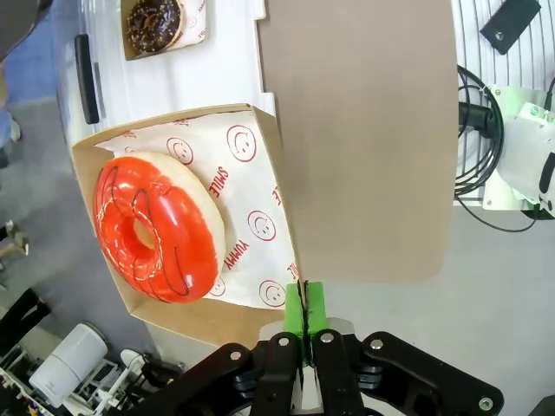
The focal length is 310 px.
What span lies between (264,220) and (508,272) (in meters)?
1.581

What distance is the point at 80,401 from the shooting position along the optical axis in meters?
2.014

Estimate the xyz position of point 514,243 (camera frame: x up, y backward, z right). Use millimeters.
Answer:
(-148, -1159, 1106)

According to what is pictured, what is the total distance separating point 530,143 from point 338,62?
320mm

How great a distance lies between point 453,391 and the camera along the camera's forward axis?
7.1 cm

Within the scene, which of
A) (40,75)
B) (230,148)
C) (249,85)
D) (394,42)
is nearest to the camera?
(230,148)

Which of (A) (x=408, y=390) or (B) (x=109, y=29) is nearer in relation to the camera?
(A) (x=408, y=390)

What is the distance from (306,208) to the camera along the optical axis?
0.466 m

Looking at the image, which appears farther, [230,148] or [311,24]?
[311,24]

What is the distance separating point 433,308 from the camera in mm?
1404

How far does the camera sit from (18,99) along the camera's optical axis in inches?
64.73

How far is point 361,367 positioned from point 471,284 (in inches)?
60.65

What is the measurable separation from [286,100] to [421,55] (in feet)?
0.625

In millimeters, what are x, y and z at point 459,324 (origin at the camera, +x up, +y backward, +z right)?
(-599, -1404, 972)

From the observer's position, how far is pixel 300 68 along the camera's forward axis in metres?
0.383

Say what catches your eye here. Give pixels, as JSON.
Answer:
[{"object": "boxed red-glazed ring donut", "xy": [157, 227]}]

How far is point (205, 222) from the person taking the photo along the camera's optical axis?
0.149 meters

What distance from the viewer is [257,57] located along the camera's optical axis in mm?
375
